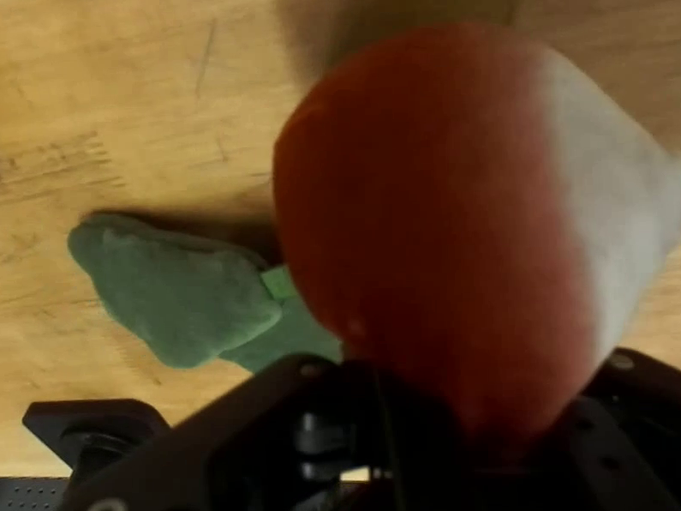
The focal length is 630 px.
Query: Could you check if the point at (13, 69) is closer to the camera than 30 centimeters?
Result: yes
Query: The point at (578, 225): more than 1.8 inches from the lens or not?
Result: yes
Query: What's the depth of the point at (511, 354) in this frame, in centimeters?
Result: Approximately 9.9 centimeters.
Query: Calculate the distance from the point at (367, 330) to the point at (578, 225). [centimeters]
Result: It comes to 3.9 centimeters.
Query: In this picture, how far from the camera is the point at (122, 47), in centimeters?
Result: Somewhere near 16.5 centimeters.
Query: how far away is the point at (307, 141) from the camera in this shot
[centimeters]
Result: Roughly 12.0 centimeters.
